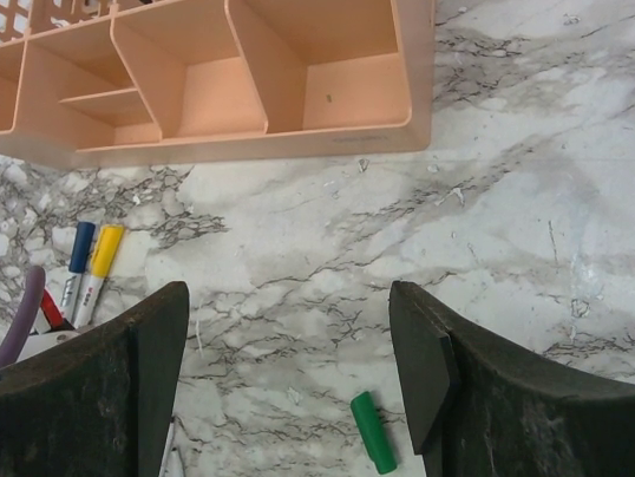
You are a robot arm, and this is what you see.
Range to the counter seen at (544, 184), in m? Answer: 0.235 m.
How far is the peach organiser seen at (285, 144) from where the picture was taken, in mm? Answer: 273 mm.
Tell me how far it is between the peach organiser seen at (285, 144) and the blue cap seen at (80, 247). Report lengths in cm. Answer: 20.1 cm.
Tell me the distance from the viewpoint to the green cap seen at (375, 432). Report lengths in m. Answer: 0.247 m.
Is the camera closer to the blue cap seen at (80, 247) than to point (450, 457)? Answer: No.
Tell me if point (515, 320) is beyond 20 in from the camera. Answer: No.
